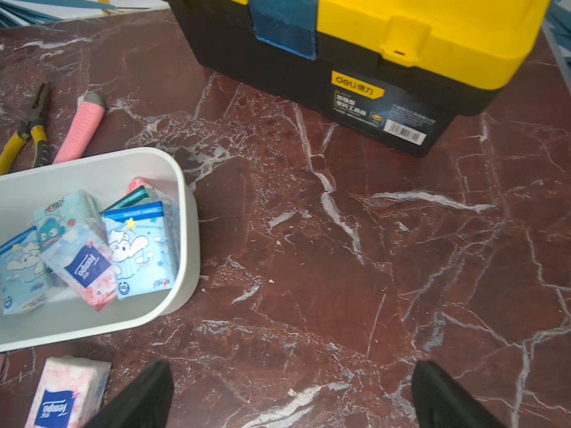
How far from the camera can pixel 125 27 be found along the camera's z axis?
442 mm

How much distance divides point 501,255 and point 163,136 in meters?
0.419

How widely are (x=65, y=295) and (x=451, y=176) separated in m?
0.454

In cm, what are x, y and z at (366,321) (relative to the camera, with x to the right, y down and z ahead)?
(8.2, 10.1, 27.8)

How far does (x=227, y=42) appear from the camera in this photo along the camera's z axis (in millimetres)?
318

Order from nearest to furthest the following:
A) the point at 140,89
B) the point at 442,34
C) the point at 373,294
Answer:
the point at 442,34, the point at 373,294, the point at 140,89

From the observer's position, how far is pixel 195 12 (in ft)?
0.977

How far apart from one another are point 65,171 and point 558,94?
0.577 m

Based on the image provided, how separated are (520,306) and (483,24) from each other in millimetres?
242

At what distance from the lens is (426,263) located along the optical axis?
28.9 centimetres

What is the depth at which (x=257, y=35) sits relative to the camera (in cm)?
26.7

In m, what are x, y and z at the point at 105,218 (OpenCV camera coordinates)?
(-0.159, 0.004, 0.247)

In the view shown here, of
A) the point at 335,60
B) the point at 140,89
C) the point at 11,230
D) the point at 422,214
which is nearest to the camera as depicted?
the point at 335,60

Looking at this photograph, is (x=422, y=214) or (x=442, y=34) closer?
(x=442, y=34)

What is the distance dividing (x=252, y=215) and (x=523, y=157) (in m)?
0.317

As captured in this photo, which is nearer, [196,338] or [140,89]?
[196,338]

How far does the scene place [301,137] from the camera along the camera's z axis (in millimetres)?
351

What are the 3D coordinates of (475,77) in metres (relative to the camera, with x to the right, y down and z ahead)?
(0.133, -0.089, 0.192)

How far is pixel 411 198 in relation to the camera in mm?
312

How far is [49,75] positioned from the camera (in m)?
0.426

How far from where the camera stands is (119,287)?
245 millimetres

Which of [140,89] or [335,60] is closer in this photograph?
[335,60]

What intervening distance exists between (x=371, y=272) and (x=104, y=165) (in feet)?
0.997
